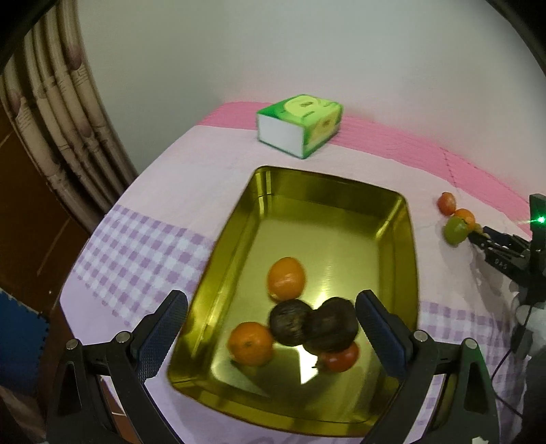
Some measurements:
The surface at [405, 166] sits 30 cm from the camera.
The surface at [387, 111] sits 36 cm from the camera.
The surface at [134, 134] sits 69 cm from the camera.
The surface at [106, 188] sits 78 cm from the camera.
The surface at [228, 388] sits 14 cm from the camera.
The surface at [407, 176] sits 29 cm from the camera.
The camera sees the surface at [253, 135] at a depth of 36 cm.
